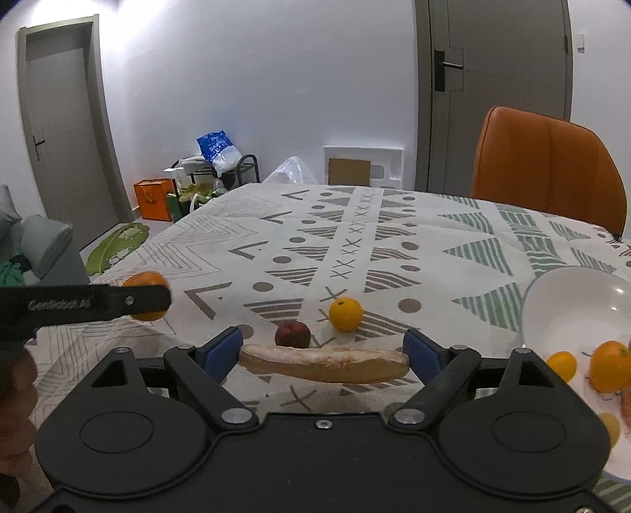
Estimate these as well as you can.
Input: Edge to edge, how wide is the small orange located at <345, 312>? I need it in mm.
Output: ~26mm
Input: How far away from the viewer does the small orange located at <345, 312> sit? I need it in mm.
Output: ~216mm
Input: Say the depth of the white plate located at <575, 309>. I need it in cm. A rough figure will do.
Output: ~19cm
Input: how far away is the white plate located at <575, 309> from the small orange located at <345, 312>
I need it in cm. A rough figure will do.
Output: ~21cm
